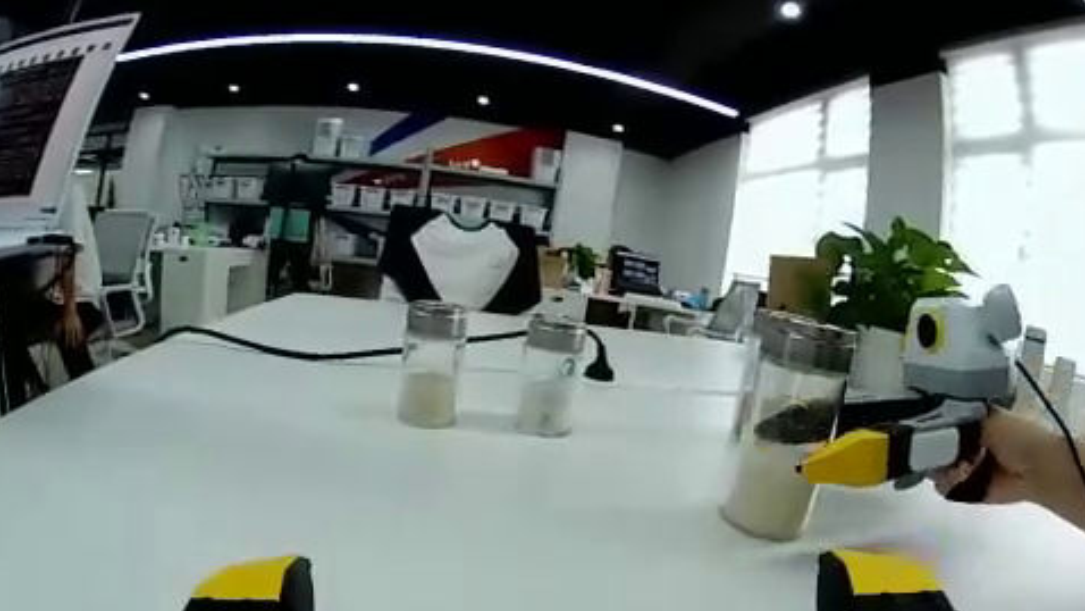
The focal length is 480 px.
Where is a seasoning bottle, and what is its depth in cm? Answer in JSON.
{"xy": [434, 335], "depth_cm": 32.6}
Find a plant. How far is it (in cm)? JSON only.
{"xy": [879, 275], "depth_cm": 76.4}
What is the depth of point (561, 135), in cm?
514.0
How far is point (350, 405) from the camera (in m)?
0.35
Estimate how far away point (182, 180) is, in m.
4.01
